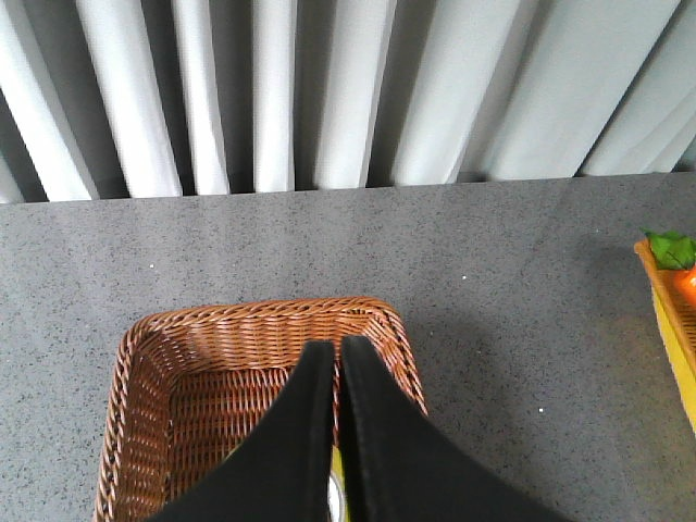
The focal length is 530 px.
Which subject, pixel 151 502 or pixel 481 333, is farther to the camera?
pixel 481 333

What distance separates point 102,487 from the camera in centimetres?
36.8

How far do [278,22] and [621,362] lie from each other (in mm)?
478

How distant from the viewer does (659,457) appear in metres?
0.491

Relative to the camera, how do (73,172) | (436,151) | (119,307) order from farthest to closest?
(436,151)
(73,172)
(119,307)

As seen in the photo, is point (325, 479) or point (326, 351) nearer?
point (325, 479)

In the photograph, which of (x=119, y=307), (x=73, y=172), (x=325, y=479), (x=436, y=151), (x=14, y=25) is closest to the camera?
(x=325, y=479)

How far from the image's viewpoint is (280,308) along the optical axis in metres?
0.477

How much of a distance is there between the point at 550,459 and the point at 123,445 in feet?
1.182

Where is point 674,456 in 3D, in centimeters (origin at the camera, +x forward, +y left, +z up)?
(49.3, -30.0, -20.2)

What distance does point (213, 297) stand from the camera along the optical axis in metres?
0.557

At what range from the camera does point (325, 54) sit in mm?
546

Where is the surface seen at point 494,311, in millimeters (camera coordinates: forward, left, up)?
(583, -159, -82)

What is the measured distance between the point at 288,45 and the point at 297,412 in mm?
482

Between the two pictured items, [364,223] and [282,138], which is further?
[364,223]

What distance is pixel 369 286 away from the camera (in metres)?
0.589

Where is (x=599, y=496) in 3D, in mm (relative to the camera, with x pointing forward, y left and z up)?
(464, -217, -224)

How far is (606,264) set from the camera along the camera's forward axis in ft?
2.113

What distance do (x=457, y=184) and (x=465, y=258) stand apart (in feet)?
0.412

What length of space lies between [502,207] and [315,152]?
252mm

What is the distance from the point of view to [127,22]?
0.481 metres

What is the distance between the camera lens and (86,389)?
480 millimetres

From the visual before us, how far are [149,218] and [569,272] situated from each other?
49.4 cm
